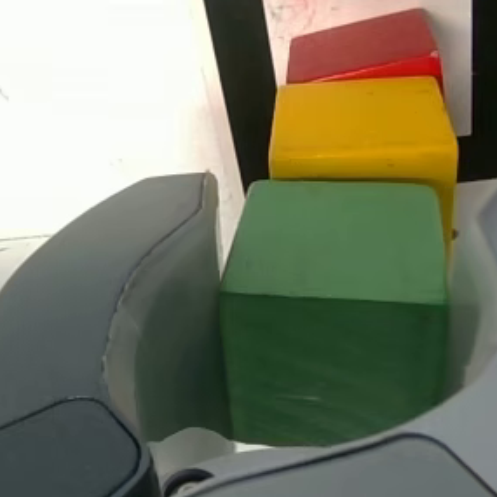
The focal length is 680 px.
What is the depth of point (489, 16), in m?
0.203
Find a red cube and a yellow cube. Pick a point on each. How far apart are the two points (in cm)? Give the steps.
Red cube: at (388, 46), depth ~ 18.5 cm
Yellow cube: at (353, 129), depth ~ 15.4 cm
Difference in the image plane ~ 3.2 cm
Depth difference = 18.5 - 15.4 = 3.1 cm
Straight-line distance = sqrt(difference in the image plane**2 + depth difference**2) = sqrt(3.2**2 + 3.1**2) = 4.5 cm
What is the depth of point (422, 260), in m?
0.119
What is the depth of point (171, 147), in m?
0.242
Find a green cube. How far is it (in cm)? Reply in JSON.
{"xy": [333, 290], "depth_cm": 11.5}
